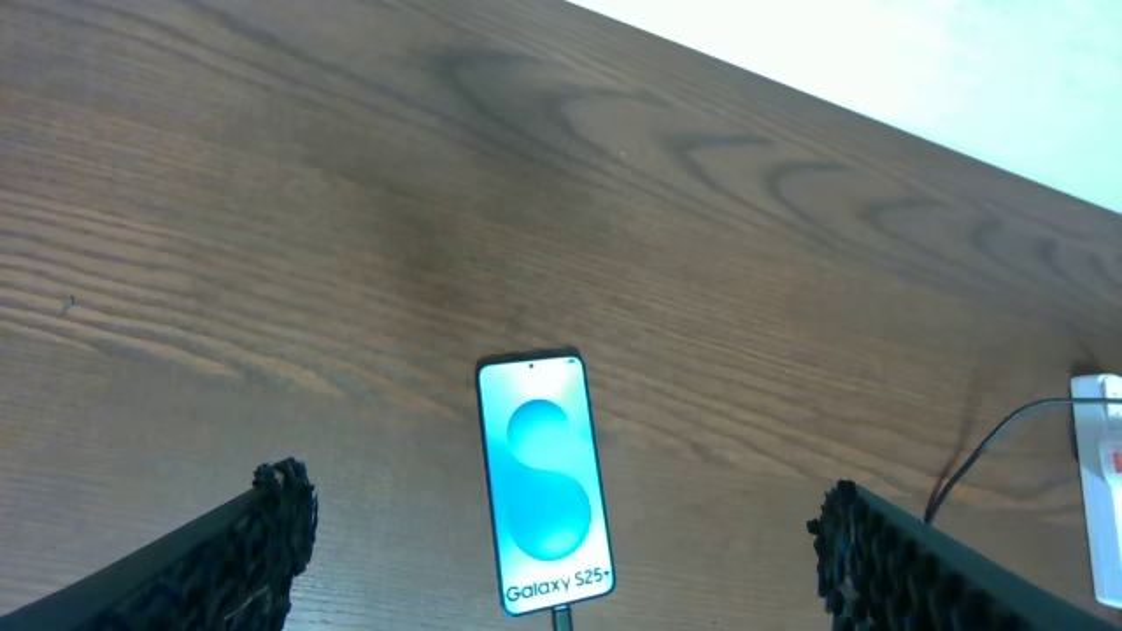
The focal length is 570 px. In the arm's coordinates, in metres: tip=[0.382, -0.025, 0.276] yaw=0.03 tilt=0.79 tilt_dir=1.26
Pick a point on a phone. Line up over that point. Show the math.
Phone: pixel (554, 563)
Where the gripper would land: (419, 486)
Offset right in the image ≈ 0.087 m
Offset up in the image ≈ -0.047 m
Image right, in the arm's axes = (cos(yaw), sin(yaw)) = (cos(0.03), sin(0.03)) = (1.000, 0.030)
Image up, in the arm's axes = (-sin(yaw), cos(yaw)) = (-0.030, 1.000)
Move = offset right × image right + offset up × image up = 0.087 × (1.000, 0.030) + (-0.047) × (-0.030, 1.000) = (0.088, -0.044) m
Target = tip + move = (0.382, -0.025) + (0.088, -0.044) = (0.470, -0.069) m
Distance to move = √(0.088² + (-0.044)²) = 0.098 m
Lined up to begin with (within 0.02 m)? 0.098 ≥ 0.02, so no
